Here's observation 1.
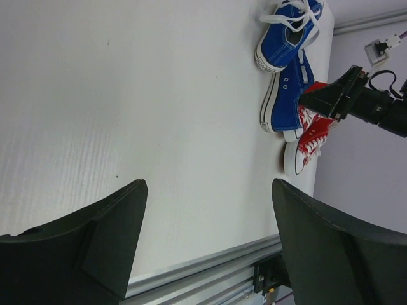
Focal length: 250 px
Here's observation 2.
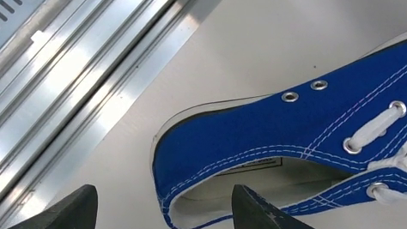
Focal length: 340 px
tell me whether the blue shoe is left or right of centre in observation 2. Right.
